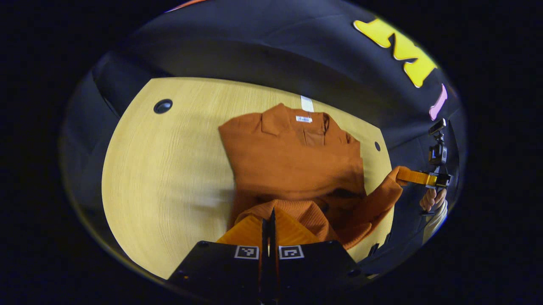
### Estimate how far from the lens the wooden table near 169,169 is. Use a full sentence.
Measured from the camera, the wooden table near 169,169 is 0.216 meters away.

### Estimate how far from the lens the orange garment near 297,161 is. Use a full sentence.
Measured from the camera, the orange garment near 297,161 is 0.293 meters away.

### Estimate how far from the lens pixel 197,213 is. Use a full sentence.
Measured from the camera, pixel 197,213 is 0.205 meters away.

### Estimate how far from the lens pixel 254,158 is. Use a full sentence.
Measured from the camera, pixel 254,158 is 0.267 meters away.

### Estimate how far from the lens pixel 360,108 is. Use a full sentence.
Measured from the camera, pixel 360,108 is 0.409 meters away.

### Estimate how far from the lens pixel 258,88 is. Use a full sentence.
Measured from the camera, pixel 258,88 is 0.353 meters away.

